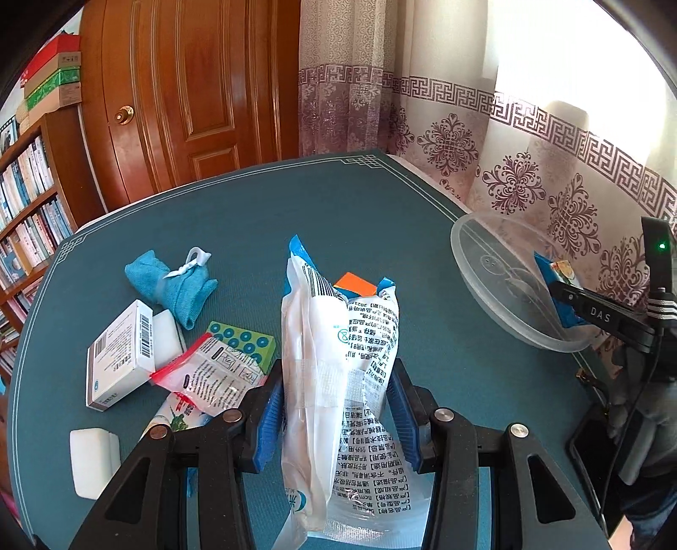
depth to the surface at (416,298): 25.1 centimetres
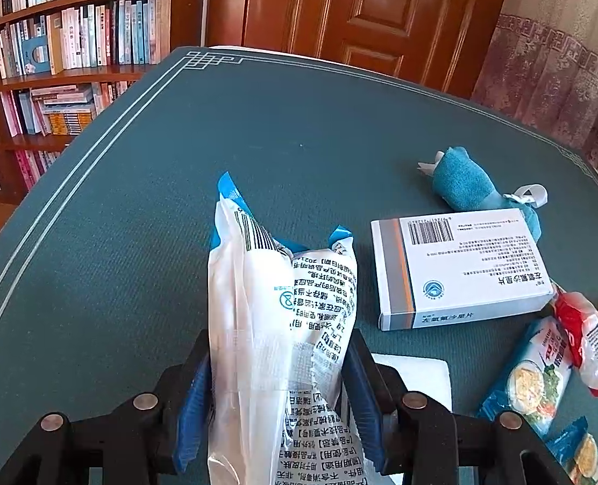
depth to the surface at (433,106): 40.3 centimetres
